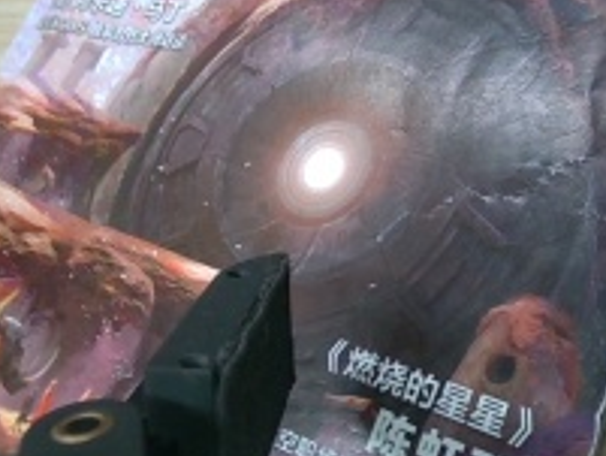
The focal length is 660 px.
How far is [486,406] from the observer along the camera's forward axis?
0.328 ft

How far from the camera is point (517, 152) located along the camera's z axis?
0.113 m

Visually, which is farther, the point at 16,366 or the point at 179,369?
the point at 16,366

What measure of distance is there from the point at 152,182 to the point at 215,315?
0.267 ft

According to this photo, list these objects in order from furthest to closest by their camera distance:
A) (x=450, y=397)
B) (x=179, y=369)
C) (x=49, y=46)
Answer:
(x=49, y=46) → (x=450, y=397) → (x=179, y=369)

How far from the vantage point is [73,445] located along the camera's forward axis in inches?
2.57

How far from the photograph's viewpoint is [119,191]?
16.1 cm

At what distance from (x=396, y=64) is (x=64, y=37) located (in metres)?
0.104

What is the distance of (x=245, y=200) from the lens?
141mm

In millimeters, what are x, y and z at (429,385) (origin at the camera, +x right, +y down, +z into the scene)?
(21, 26, 106)

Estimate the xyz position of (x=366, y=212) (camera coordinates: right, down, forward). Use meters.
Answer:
(0.011, -0.003, 0.113)

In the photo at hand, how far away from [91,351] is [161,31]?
0.266 ft

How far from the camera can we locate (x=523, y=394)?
9.8cm

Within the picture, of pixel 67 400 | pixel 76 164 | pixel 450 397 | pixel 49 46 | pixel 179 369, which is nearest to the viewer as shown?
pixel 179 369

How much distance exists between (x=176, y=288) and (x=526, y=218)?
0.072 meters

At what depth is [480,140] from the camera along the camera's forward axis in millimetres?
110

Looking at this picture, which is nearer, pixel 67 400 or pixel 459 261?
pixel 459 261

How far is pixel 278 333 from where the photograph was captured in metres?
0.089

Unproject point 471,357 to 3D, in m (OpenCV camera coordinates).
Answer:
(0.028, 0.021, 0.104)

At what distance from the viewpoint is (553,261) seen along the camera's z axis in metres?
0.102

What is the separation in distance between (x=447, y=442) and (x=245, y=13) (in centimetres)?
11.0

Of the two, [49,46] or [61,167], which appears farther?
[49,46]

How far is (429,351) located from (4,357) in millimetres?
102
